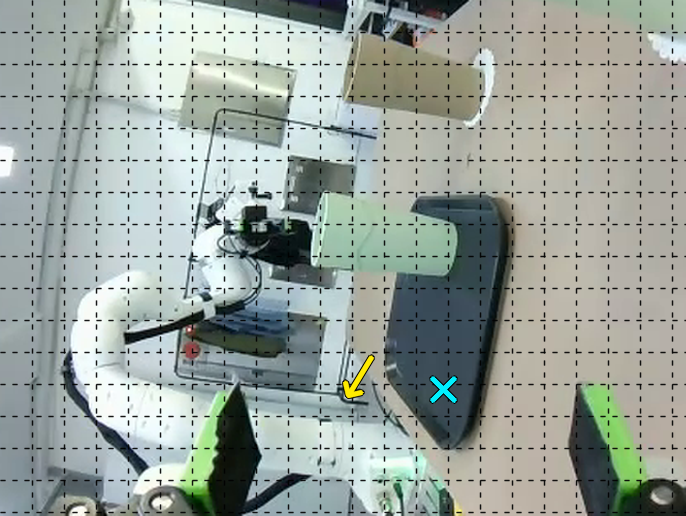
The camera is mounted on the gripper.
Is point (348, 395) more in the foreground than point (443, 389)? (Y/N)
N.

